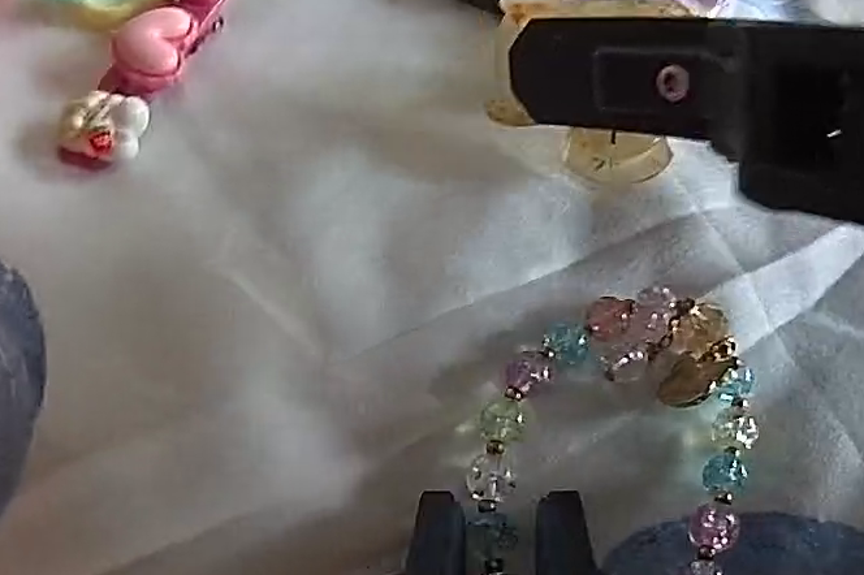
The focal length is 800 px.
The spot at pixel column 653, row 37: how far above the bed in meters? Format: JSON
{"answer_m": 0.047}
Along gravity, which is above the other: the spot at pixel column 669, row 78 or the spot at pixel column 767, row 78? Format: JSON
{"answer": "spot at pixel column 767, row 78"}
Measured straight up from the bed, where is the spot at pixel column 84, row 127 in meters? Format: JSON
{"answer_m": 0.000}
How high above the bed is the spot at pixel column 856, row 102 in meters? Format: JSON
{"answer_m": 0.081}
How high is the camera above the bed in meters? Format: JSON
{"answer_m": 0.121}
